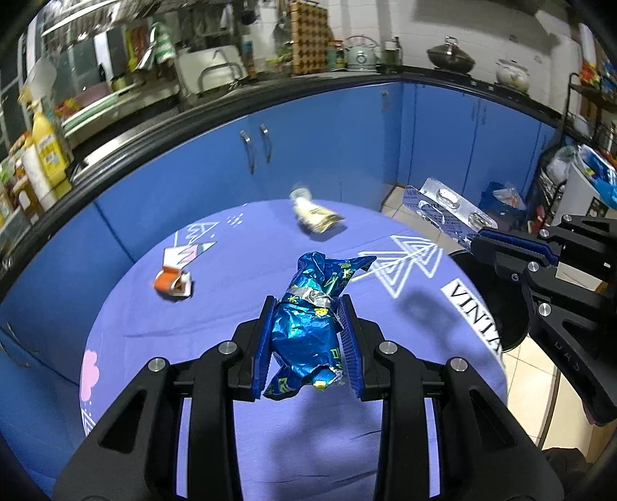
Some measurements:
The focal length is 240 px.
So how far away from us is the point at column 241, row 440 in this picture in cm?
16.4 centimetres
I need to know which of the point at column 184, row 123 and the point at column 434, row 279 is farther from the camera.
the point at column 184, row 123
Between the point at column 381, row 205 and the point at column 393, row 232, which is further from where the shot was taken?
the point at column 381, row 205
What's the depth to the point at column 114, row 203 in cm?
31.8 centimetres
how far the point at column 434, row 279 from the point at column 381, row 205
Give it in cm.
118.0 centimetres
